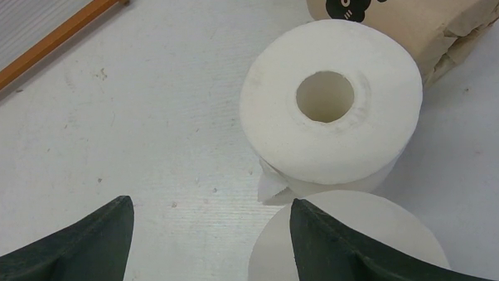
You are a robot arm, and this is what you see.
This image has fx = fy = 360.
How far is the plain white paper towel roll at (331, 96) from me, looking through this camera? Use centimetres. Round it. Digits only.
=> 24
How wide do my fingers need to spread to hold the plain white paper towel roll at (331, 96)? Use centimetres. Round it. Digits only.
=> 11
